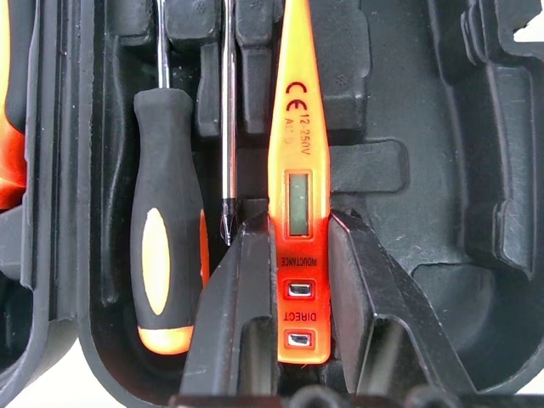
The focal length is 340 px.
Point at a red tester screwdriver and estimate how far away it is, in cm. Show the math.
Position in the image: (297, 195)
Edge pixels: (269, 182), (329, 181)
Size in pixels = sqrt((329 - 269)^2 + (182 - 181)^2) = 60 px
Physical size ≈ 1.7 cm
Distance = focal length * physical size / size in pixels = 340 * 1.7 / 60 = 9.6 cm
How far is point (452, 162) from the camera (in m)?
0.12
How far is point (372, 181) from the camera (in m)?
0.12
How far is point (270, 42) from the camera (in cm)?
10.8
